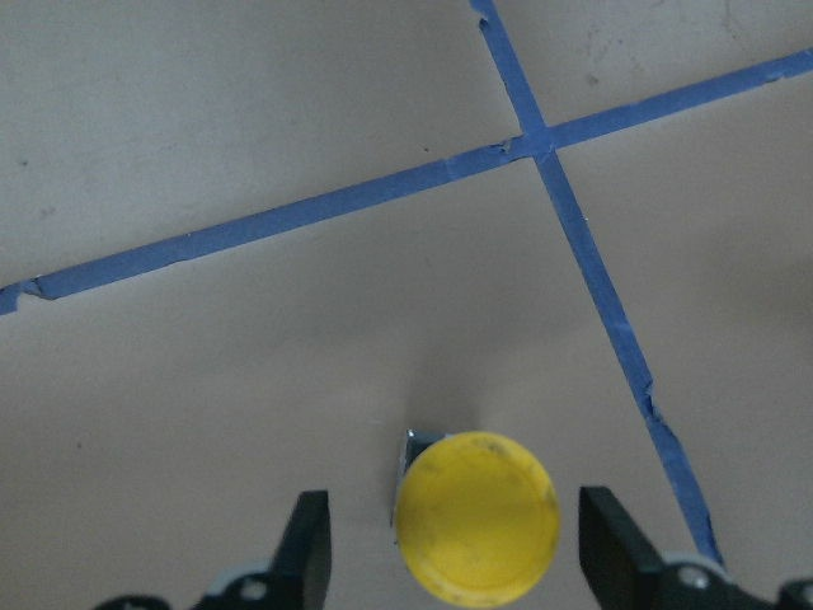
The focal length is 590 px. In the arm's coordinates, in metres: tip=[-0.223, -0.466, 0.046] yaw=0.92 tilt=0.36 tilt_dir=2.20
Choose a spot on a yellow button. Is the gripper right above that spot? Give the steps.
Yellow button: pixel (475, 508)
Going straight down, the gripper lands at: (453, 522)
Error right in the image ≈ -0.001 m
Error up in the image ≈ 0.006 m
Image right, in the arm's axes = (cos(yaw), sin(yaw)) = (cos(0.92), sin(0.92)) = (0.606, 0.796)
Image up, in the arm's axes = (-sin(yaw), cos(yaw)) = (-0.796, 0.606)
Move = error right × image right + error up × image up = -0.001 × (0.606, 0.796) + 0.006 × (-0.796, 0.606) = (-0.005, 0.003) m
Goal = tip + move = (-0.223, -0.466) + (-0.005, 0.003) = (-0.228, -0.463) m
Distance to move = √((-0.005)² + 0.003²) = 0.006 m
Lined up (within 0.02 m)? 0.006 < 0.02, so yes
